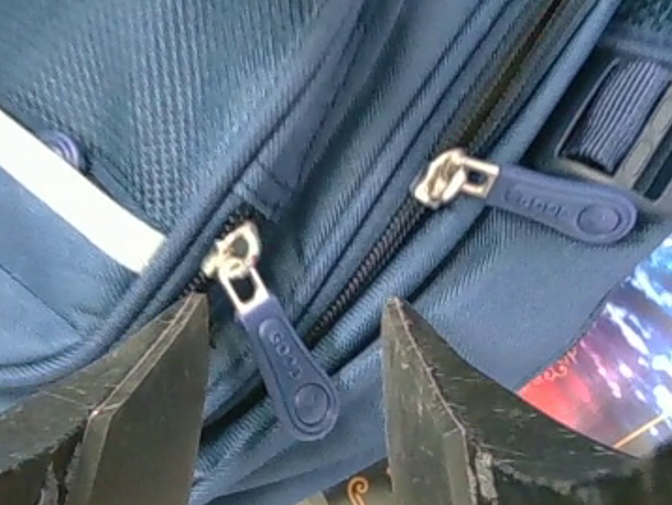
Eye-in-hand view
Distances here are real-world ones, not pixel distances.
What distance is there between the spot at pixel (342, 218) and the spot at pixel (342, 2)? Answer: 0.04 m.
Need to know how much deeper the spot at pixel (342, 218) is than the spot at pixel (408, 430). Answer: 0.05 m.
How far into the scene is the spot at pixel (137, 2), counting from the camera? Answer: 0.16 m.
Which sits further from the lens, the spot at pixel (66, 443) or the spot at pixel (342, 2)? Answer: The spot at pixel (342, 2).
What's the distance between the spot at pixel (237, 323) and the spot at pixel (137, 2)? Answer: 0.07 m.
Determine whether the spot at pixel (164, 248) is positioned at a distance of less than 0.07 m from the camera. Answer: No.
depth of the spot at pixel (237, 323) Answer: 0.15 m.
